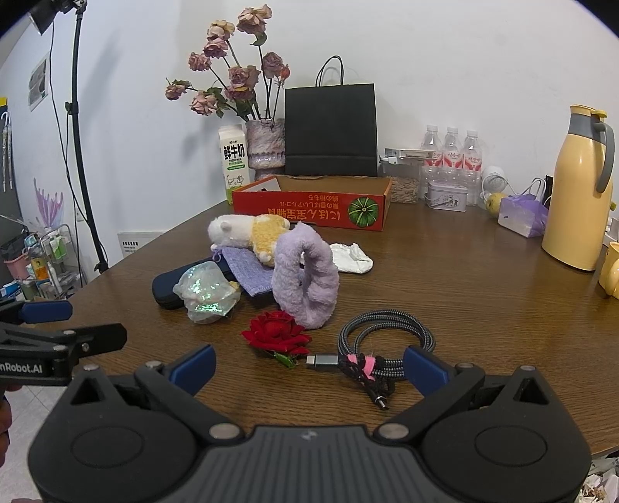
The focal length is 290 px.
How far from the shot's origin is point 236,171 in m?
0.77

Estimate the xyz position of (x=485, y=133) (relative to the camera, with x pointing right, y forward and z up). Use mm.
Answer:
(517, 656, 433)

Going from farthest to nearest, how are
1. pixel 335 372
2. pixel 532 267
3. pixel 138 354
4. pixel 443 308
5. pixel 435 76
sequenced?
pixel 435 76, pixel 532 267, pixel 443 308, pixel 138 354, pixel 335 372

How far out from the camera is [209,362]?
112mm

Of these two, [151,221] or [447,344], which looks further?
[151,221]

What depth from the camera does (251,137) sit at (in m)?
0.74

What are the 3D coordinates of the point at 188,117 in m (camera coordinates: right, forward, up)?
(-0.453, 0.869, 0.599)

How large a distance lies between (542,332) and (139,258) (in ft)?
2.14

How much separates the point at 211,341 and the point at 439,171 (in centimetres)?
73.5

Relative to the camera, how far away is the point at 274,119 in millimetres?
713

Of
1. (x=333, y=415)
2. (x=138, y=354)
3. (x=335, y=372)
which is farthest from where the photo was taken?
(x=138, y=354)

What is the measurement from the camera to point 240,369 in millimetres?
243

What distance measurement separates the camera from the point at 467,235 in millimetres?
514

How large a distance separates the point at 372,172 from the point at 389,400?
2.083 ft

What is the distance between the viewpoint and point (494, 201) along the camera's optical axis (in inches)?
23.52

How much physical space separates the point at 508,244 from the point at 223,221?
523 millimetres

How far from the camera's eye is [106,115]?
36.27 inches

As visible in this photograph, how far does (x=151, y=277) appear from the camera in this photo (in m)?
0.41

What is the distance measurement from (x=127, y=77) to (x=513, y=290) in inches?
58.17

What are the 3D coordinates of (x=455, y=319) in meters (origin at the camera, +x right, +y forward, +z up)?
(0.160, 0.288, -0.043)

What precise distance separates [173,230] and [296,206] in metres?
0.31

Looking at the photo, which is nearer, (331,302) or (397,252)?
(331,302)

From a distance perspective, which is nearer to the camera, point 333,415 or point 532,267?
point 333,415
